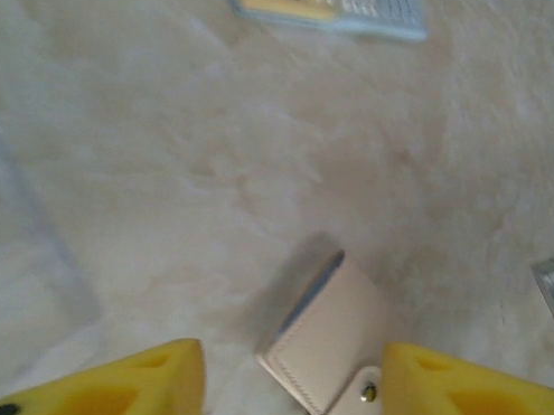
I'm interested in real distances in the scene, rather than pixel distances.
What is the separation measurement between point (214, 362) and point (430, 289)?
6.37 inches

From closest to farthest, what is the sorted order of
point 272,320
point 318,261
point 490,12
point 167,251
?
point 167,251
point 272,320
point 318,261
point 490,12

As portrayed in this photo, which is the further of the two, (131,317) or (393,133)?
(393,133)

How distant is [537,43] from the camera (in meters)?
0.470

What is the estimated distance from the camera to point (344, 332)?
0.219 m

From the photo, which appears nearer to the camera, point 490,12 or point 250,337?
point 250,337

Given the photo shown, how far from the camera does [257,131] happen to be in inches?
9.53

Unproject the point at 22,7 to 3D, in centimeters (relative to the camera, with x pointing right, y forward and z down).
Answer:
(-10.8, 18.7, -8.5)

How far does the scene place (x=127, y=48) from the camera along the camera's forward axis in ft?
0.687

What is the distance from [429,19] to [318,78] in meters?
0.150

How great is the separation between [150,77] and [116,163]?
0.155 feet

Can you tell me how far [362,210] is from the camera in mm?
274

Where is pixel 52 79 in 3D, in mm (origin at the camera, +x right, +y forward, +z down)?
(-96, 188, -54)

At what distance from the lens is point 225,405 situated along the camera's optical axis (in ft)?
0.665

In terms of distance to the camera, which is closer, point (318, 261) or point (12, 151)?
point (12, 151)

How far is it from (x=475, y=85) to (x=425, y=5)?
8.2 centimetres

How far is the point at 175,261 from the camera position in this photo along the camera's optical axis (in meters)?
0.203

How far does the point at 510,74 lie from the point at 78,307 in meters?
0.428

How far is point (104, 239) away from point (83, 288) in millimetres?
21

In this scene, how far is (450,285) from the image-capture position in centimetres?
30.8

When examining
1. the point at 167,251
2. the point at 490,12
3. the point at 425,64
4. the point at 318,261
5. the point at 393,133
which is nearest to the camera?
the point at 167,251

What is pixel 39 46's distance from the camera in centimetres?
18.8

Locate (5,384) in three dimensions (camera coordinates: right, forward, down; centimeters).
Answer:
(-9.7, 15.9, 6.3)
